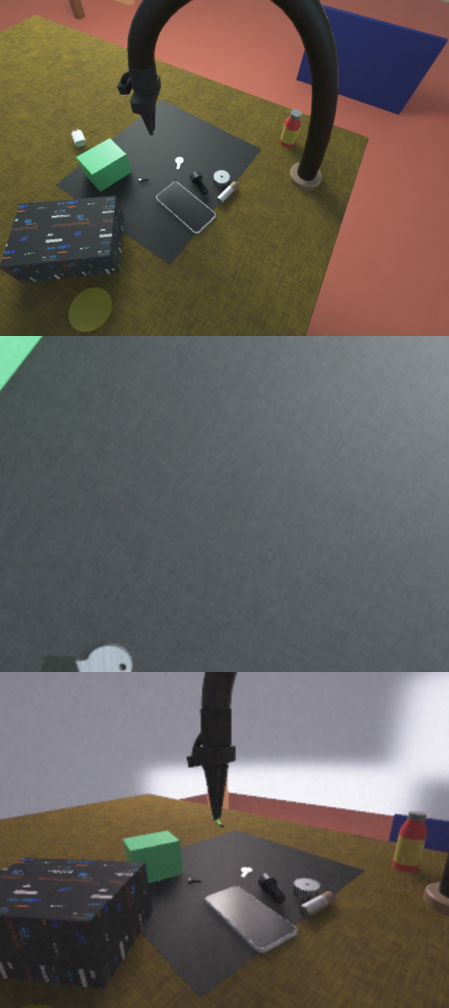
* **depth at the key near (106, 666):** 222 millimetres
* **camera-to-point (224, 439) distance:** 212 millimetres
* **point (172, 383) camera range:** 205 millimetres
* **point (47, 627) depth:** 218 millimetres
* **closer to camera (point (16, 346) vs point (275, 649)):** point (16, 346)
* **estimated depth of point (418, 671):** 245 millimetres
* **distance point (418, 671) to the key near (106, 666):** 158 millimetres
